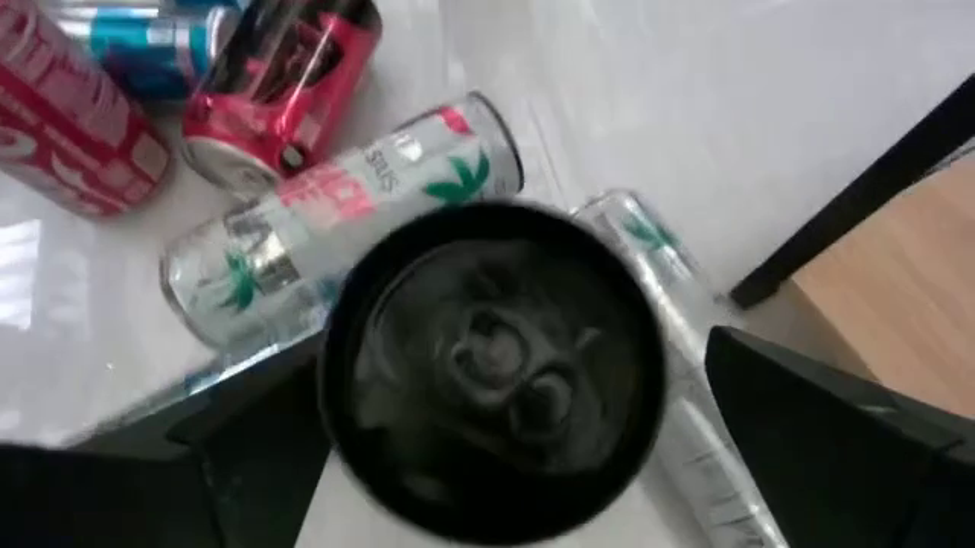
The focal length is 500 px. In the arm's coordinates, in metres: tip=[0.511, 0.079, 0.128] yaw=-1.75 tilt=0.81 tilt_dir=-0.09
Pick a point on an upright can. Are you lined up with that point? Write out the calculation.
Upright can: pixel (491, 358)
Where the gripper would land if lowered straight down: (532, 358)
Offset right in the picture ≈ -0.007 m
Offset up in the picture ≈ -0.005 m
Picture right, in the arm's axes = (cos(yaw), sin(yaw)) = (cos(-1.75), sin(-1.75)) = (-0.178, -0.984)
Picture up, in the arm's axes = (-sin(yaw), cos(yaw)) = (0.984, -0.178)
Move = offset right * picture right + offset up * picture up = -0.007 * (-0.178, -0.984) + (-0.005) * (0.984, -0.178) = (-0.004, 0.008) m
New position = tip + move = (0.511, 0.079) + (-0.004, 0.008) = (0.507, 0.087) m
Distance to move = sqrt((-0.004)^2 + 0.008^2) = 0.009 m
Lined up (within 0.02 m)? 0.009 < 0.02, so yes
